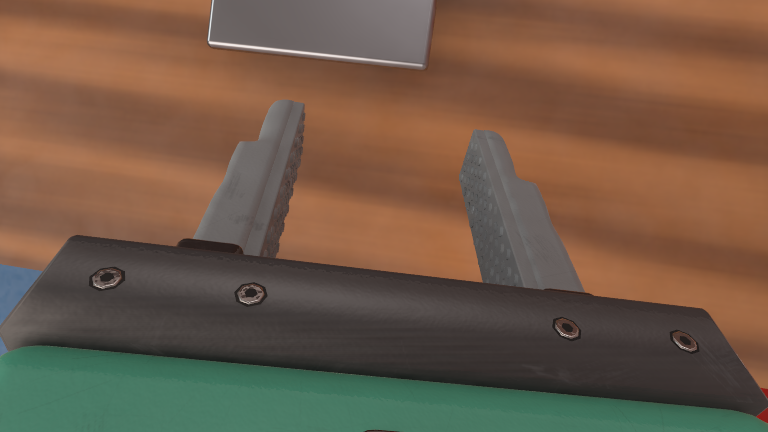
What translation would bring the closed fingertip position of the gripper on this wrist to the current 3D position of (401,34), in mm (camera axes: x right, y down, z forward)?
(8, -63, 70)

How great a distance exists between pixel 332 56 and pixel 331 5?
25 mm

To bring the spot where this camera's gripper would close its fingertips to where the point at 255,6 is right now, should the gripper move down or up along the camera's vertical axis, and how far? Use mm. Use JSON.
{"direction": "up", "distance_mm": 80}

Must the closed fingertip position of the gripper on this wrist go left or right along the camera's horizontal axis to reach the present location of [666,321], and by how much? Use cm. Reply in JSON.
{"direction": "right", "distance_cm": 4.8}

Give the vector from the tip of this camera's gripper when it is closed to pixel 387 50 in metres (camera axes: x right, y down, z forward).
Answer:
(0.001, -0.056, 0.071)

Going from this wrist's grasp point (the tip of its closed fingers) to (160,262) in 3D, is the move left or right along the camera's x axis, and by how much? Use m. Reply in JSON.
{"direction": "left", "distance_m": 0.035}

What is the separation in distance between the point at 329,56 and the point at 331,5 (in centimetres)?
2.5

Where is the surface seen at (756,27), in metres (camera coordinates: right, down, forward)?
(0.205, -0.104, 0.262)

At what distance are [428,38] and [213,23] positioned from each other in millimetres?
110

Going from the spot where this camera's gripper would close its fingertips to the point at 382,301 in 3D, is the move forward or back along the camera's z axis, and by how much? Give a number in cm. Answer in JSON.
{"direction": "back", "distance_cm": 8.8}

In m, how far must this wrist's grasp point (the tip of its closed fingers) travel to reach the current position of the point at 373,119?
0.127

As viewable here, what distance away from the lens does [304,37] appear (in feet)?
0.780

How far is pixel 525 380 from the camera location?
0.223 ft

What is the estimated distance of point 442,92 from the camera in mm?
281

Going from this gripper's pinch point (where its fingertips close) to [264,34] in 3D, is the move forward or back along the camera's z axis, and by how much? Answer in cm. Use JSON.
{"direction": "forward", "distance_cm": 7.7}

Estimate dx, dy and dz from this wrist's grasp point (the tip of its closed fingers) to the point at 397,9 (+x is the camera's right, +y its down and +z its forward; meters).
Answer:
(0.006, -0.075, 0.070)

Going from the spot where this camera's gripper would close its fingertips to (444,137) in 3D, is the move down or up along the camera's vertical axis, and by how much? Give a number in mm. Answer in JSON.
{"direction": "up", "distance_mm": 21}

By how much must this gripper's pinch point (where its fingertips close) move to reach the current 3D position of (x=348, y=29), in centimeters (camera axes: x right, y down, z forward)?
(-1.8, -6.7, 7.2)

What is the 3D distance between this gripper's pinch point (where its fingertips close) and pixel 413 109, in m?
0.127

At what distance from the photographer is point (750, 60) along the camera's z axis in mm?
263
